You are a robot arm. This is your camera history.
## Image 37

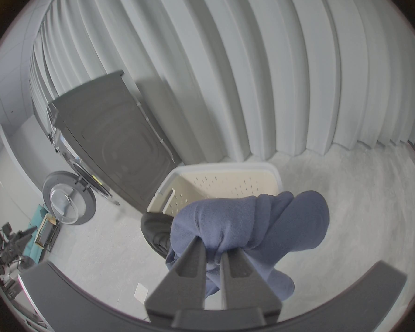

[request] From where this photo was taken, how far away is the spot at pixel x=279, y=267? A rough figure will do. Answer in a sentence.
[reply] The spot at pixel x=279, y=267 is at a depth of 14 inches.
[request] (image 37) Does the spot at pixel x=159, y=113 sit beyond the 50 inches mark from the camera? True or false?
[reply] false
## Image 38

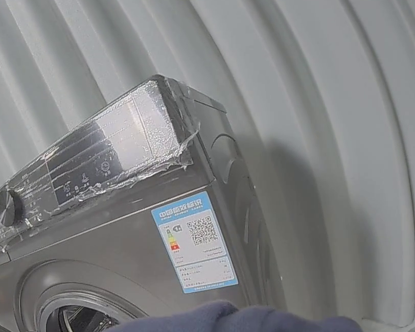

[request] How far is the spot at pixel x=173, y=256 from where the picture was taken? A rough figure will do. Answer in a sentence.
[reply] The spot at pixel x=173, y=256 sits 12 inches from the camera.
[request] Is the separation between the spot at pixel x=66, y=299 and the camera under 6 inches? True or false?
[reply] false
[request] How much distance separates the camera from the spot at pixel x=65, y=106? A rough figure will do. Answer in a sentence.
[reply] The range from the camera to the spot at pixel x=65, y=106 is 36 inches.
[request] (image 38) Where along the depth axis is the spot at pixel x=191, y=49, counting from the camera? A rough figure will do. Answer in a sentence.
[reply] Seen from the camera, the spot at pixel x=191, y=49 lies at a depth of 32 inches.
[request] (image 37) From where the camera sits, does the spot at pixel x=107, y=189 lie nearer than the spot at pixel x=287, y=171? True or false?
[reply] true
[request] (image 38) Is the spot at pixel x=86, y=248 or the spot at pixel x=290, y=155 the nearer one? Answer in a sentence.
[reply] Out of the spot at pixel x=86, y=248 and the spot at pixel x=290, y=155, closest to the camera is the spot at pixel x=86, y=248.
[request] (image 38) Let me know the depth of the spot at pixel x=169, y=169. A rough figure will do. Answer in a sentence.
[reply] The z-distance from the camera to the spot at pixel x=169, y=169 is 11 inches.
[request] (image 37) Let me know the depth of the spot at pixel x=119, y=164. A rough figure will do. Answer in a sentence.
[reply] From the lens, the spot at pixel x=119, y=164 is about 19 inches away.
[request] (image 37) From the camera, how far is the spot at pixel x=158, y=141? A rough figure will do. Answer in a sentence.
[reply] The camera sees the spot at pixel x=158, y=141 at a depth of 27 inches.
